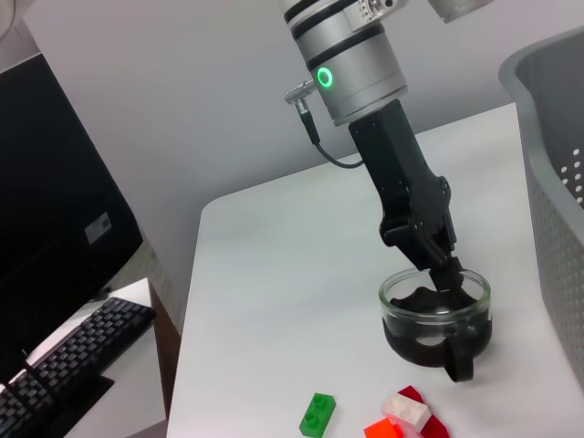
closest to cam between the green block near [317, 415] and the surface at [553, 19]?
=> the green block near [317, 415]
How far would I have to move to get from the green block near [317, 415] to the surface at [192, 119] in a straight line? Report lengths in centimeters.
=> ~46.0 cm
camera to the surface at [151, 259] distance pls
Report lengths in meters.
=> ~2.241 m
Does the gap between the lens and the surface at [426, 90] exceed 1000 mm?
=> no
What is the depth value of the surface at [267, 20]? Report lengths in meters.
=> ~0.680 m
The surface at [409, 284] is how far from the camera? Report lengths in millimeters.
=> ~406 mm
